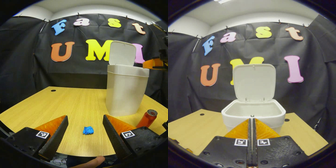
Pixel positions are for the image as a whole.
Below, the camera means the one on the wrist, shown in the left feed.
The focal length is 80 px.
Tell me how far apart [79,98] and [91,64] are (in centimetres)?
40.8

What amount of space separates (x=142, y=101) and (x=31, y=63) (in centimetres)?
123.1

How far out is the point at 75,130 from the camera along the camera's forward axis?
0.227m

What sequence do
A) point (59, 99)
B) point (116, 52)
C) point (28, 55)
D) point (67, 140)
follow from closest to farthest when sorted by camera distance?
point (67, 140) → point (116, 52) → point (59, 99) → point (28, 55)

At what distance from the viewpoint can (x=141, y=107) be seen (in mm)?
351

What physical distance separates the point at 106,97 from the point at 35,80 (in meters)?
0.850

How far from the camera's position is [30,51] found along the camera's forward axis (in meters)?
0.662

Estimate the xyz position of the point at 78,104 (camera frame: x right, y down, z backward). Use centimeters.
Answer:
(-3.4, 13.7, -42.5)

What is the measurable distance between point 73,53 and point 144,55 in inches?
33.05

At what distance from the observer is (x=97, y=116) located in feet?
1.027

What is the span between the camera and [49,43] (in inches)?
28.45

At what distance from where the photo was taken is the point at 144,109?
0.322m

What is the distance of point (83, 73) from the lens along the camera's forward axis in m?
0.729

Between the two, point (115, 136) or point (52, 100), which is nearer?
point (115, 136)

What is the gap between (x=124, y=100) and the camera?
0.277 m

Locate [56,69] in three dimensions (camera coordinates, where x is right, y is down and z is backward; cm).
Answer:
(-30.3, -17.6, -76.4)

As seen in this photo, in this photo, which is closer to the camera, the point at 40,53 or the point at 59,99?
the point at 59,99
